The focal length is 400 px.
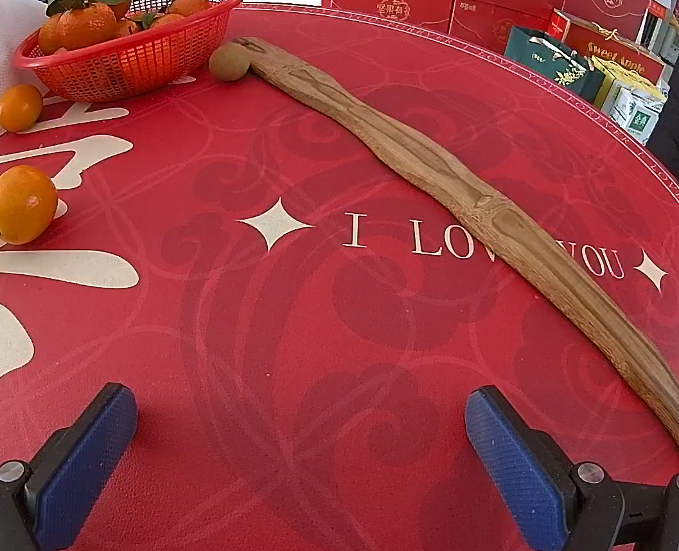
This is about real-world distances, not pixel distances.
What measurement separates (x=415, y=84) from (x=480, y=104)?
4.4 cm

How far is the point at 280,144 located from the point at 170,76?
9.6 cm

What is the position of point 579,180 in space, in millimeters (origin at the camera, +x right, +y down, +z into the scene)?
(138, -53, 192)

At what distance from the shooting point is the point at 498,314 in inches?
5.28

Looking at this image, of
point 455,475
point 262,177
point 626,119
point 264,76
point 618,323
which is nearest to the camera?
point 455,475

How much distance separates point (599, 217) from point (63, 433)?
236mm

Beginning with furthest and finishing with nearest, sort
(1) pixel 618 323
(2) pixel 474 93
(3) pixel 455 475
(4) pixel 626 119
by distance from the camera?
(4) pixel 626 119 > (2) pixel 474 93 > (1) pixel 618 323 > (3) pixel 455 475

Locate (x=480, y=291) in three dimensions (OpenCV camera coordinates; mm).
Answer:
(52, 6, 139)

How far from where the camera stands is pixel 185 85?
21.6 centimetres

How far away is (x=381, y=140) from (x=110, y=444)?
16.1cm

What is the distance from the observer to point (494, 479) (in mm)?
88

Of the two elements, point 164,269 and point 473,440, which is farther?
point 164,269

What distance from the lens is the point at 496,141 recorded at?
20.2 centimetres

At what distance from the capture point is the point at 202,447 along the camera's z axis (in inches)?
3.91

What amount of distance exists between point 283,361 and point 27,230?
0.12m

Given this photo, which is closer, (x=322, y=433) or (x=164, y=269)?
(x=322, y=433)

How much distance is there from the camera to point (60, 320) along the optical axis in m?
0.12

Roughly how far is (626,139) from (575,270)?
19.7 cm

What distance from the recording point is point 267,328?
0.12 metres

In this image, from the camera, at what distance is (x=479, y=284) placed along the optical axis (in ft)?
0.46

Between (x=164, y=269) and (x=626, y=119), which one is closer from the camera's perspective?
(x=164, y=269)

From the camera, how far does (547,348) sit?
128 millimetres

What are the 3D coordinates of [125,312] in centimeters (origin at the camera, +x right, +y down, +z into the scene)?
(-7.3, 1.3, 12.2)
